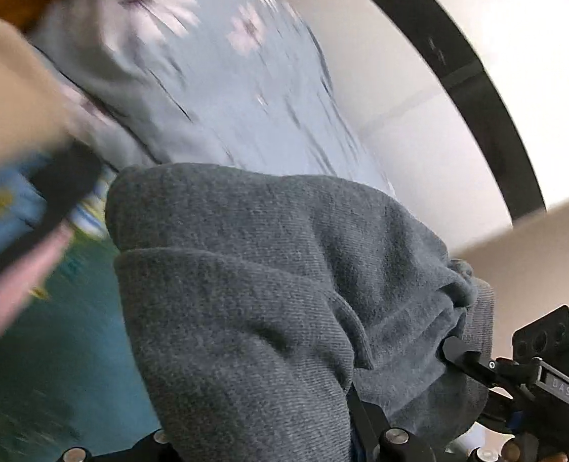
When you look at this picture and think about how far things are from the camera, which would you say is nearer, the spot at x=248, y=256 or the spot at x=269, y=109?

spot at x=248, y=256

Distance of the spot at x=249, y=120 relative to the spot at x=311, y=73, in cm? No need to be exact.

51

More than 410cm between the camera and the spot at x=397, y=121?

No

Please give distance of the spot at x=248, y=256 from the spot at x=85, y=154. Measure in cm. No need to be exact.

41

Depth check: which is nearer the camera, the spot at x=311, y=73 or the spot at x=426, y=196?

spot at x=311, y=73

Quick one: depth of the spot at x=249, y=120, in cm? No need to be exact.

78

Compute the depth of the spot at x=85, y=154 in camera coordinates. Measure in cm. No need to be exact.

37

